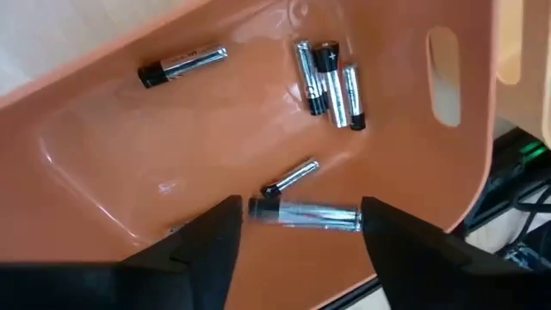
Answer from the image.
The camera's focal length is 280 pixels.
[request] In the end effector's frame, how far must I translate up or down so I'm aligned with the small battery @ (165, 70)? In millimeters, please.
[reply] The TCP, moving up or down in the gripper's frame to center on the small battery @ (165, 70), needs to go 47 millimeters up.
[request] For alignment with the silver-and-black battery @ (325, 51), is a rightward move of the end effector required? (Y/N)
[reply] Y
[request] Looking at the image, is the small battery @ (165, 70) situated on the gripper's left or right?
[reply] The answer is left.
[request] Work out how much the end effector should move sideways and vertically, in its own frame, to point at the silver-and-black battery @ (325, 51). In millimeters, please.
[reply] Go 15 millimeters to the right and 56 millimeters up.
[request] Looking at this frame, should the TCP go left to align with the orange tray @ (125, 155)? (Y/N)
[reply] Y
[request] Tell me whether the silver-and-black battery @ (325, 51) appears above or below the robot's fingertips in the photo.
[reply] In the photo, the silver-and-black battery @ (325, 51) is above the robot's fingertips.
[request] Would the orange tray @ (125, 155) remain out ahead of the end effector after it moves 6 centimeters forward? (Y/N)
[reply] N
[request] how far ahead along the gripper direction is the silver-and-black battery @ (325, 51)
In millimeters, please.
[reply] Roughly 61 millimeters.
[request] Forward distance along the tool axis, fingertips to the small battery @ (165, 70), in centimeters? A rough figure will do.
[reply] About 4 centimeters, forward only.
